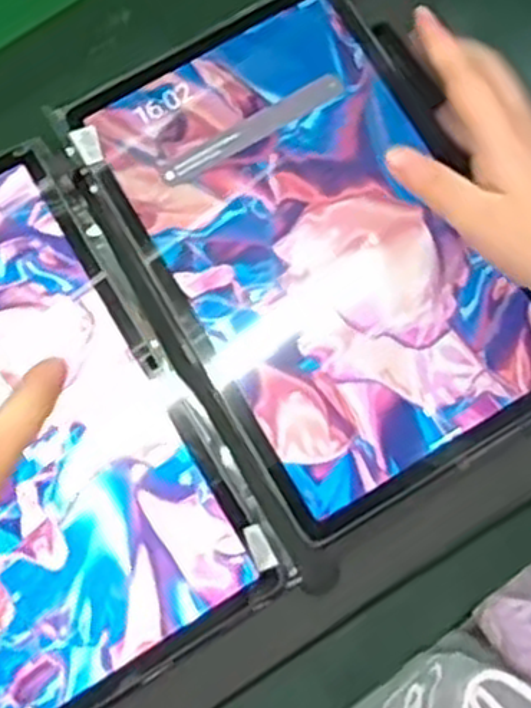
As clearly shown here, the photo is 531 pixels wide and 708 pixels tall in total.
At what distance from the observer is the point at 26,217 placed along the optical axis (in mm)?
480

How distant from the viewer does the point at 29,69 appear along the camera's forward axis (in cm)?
64.2

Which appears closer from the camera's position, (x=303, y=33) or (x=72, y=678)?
(x=72, y=678)

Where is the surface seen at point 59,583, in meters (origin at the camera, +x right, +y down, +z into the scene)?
(-0.095, 0.104, 0.458)

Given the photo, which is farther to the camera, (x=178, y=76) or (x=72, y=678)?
(x=178, y=76)

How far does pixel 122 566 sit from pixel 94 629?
3.0 centimetres

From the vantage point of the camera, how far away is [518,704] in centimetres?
35.3

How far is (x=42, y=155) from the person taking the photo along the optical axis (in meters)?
0.487

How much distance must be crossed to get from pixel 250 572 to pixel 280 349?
0.105 metres

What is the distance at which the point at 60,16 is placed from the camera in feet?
2.123

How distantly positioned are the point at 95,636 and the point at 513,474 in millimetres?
208

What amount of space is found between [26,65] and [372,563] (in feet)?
1.345

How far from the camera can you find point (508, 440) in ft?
1.530

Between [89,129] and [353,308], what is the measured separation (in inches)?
6.53

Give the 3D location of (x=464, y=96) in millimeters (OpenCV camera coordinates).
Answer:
(91, -118, 429)

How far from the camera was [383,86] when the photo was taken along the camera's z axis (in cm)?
49.8

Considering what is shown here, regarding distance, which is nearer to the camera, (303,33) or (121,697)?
(121,697)

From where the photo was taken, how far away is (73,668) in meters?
0.452

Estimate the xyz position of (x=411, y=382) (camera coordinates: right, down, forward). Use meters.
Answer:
(0.072, 0.013, 0.479)

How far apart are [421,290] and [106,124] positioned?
0.185 m

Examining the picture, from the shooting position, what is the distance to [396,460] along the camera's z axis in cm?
47.4
